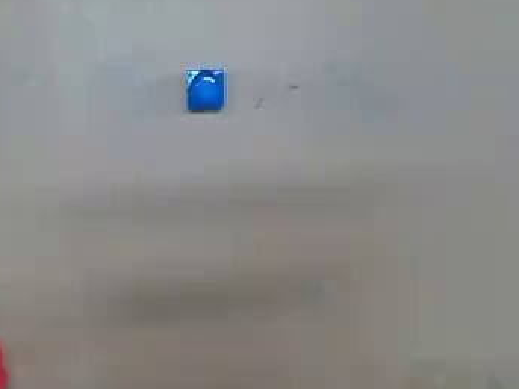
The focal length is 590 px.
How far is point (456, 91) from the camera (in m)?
0.522
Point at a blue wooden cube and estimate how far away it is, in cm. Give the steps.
Pixel: (205, 82)
Opposite edges: (205, 70), (205, 111)
Apparent span = 111 - 70 = 41 px
Physical span ≈ 3.3 cm
Distance from the camera = focal length × physical span / apparent span = 590 × 3.3 / 41 = 47.5 cm
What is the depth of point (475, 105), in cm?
52.5
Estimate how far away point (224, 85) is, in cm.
51.7
